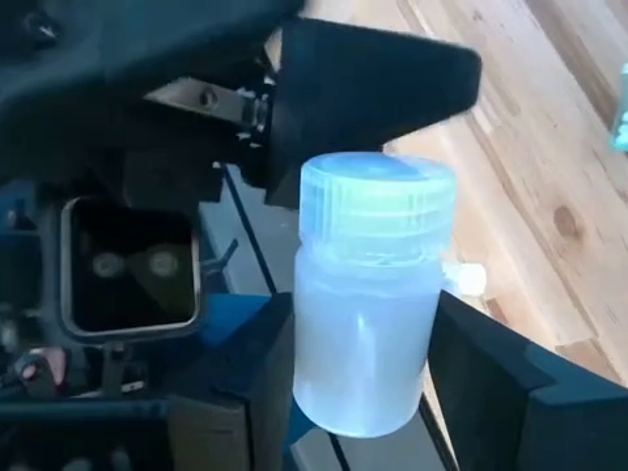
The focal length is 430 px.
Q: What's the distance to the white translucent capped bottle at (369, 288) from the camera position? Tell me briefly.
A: Maybe 88 mm.
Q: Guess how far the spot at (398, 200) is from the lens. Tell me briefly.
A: Around 82 mm.
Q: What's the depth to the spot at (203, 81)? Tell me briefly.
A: I'd estimate 110 mm.
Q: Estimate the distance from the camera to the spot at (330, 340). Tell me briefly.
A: 95 mm.
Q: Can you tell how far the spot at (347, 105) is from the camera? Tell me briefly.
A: That's 118 mm.
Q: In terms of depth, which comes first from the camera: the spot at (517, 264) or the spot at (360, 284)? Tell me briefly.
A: I'd say the spot at (360, 284).
